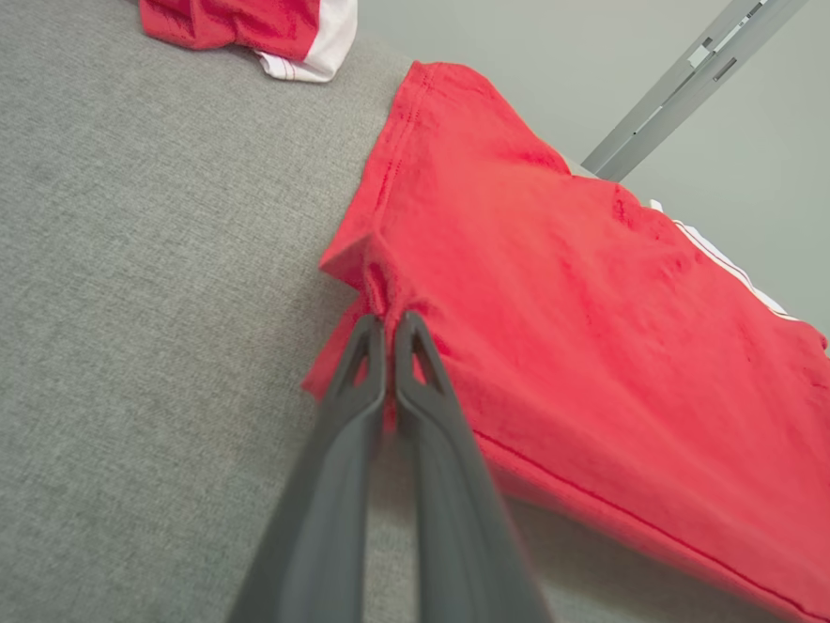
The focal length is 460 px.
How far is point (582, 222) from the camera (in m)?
0.31
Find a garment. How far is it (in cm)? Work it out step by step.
Location: (288, 17)
Edge pixels: (145, 30), (355, 30)
Size in the image = 355 − 145 = 210 px
Real size ≈ 11.3 cm
Distance from the camera = focal length × real size / size in the image = 460 × 11.3 / 210 = 24.8 cm
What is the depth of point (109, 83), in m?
0.20
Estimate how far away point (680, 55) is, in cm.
62.2
